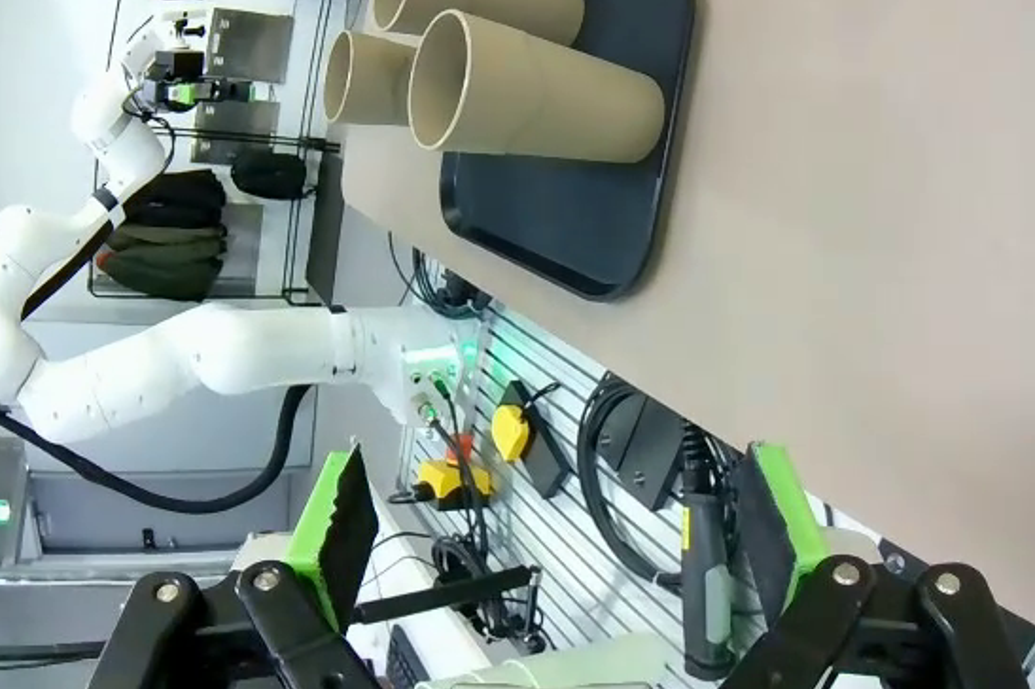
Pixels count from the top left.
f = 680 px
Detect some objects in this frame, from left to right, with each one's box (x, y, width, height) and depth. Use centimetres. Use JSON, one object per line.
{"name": "dark jacket", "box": [100, 252, 121, 49], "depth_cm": 372.5}
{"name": "dark jacket", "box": [106, 223, 121, 27], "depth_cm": 347.9}
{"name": "dark jacket", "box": [108, 238, 117, 29], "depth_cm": 368.5}
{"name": "dark jacket", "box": [125, 168, 102, 61], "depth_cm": 366.0}
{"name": "beige cup", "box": [324, 30, 92, 97], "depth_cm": 55.8}
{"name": "beige cup", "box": [409, 9, 255, 154], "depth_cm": 36.8}
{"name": "yellow plug", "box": [414, 460, 80, 44], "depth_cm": 90.8}
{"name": "yellow plug", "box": [492, 405, 38, 57], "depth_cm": 83.0}

